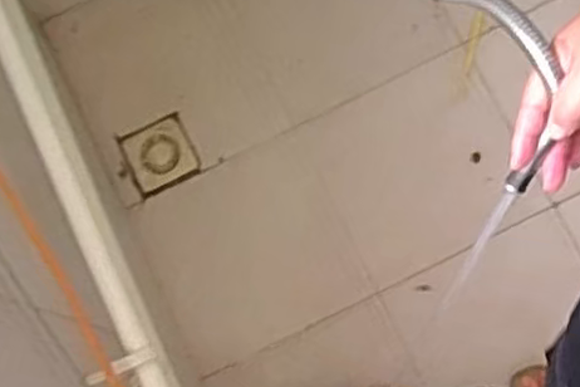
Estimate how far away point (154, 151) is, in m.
1.276
